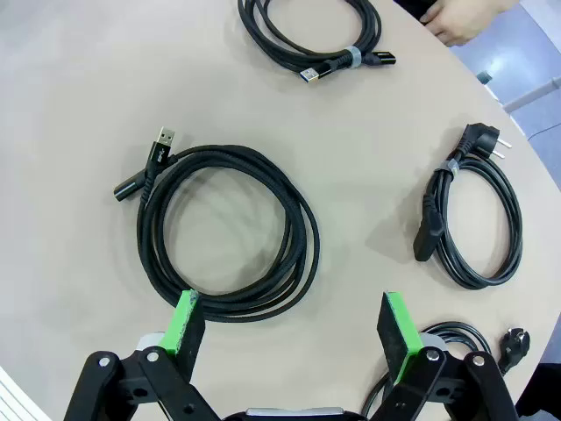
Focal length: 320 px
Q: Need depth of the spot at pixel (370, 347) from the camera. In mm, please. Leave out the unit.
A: 258
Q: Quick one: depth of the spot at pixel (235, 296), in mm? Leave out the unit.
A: 230
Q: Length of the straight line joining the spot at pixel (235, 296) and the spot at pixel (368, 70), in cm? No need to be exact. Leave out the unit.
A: 25
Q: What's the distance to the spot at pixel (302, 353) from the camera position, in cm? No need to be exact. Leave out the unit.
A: 25
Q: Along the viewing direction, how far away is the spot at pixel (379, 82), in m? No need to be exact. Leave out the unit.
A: 0.29
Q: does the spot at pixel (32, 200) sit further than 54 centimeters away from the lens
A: Nope.
